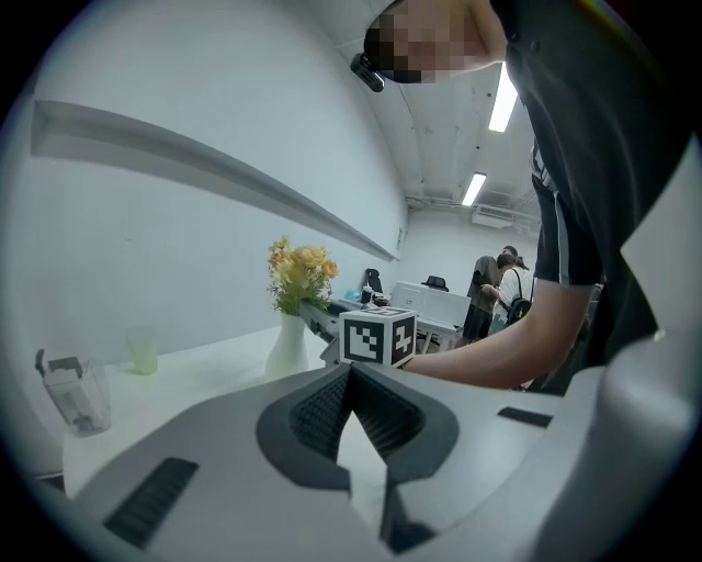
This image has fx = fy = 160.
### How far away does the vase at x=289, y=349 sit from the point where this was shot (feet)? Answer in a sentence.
The estimated depth of the vase at x=289, y=349 from the camera is 1.1 ft.

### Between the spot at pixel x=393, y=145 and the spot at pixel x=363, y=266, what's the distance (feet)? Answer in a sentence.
A string stretched from the spot at pixel x=393, y=145 to the spot at pixel x=363, y=266 would measure 7.0 ft.

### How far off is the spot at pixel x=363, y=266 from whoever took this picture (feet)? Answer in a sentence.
In this image, the depth of the spot at pixel x=363, y=266 is roughly 8.5 ft.

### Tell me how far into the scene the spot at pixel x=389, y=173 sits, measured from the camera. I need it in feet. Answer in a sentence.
The distance between the lens and the spot at pixel x=389, y=173 is 8.6 ft.

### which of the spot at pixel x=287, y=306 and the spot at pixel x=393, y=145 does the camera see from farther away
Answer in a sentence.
Of the spot at pixel x=287, y=306 and the spot at pixel x=393, y=145, the one farther from the camera is the spot at pixel x=393, y=145.

